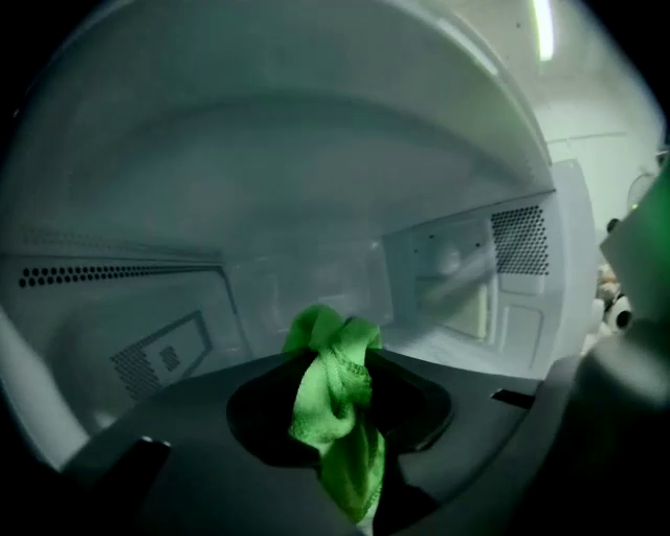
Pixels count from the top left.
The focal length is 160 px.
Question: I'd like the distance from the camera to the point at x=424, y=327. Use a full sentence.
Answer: Measured from the camera, the point at x=424, y=327 is 0.222 m away.

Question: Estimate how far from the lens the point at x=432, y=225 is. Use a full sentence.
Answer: The point at x=432, y=225 has a depth from the camera of 0.178 m.

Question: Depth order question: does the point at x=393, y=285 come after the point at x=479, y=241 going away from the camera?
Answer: Yep

